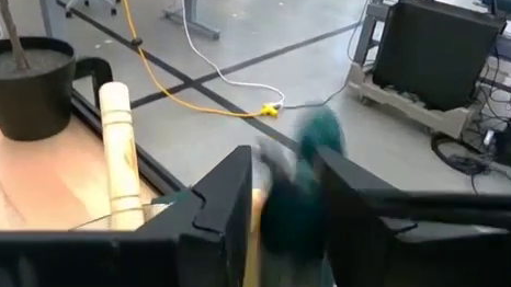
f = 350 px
Query: What depth does the camera see the wooden handle at (117, 128) at (cm)?
Result: about 19.3cm
Query: What is the lateral distance, with direction, from the gripper tips to the wooden handle at (117, 128) (cm)?
Result: left by 8.0cm
